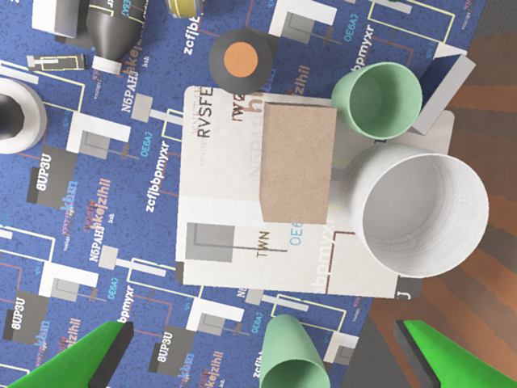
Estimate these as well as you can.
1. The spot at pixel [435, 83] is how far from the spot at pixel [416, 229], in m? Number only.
0.20
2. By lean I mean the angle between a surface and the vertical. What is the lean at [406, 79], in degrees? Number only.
1
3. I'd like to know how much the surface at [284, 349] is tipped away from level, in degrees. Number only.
86
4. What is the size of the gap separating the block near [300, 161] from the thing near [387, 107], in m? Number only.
0.01
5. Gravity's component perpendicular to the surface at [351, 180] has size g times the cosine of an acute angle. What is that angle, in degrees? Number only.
88
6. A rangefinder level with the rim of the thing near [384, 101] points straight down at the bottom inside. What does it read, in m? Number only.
0.11
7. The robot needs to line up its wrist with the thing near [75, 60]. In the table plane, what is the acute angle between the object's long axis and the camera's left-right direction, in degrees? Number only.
2
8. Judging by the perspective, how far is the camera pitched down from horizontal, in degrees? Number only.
76
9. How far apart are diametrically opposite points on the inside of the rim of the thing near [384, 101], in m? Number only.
0.07
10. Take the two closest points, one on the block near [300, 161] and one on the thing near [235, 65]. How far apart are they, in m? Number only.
0.02
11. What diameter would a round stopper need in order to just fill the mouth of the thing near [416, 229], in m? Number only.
0.13
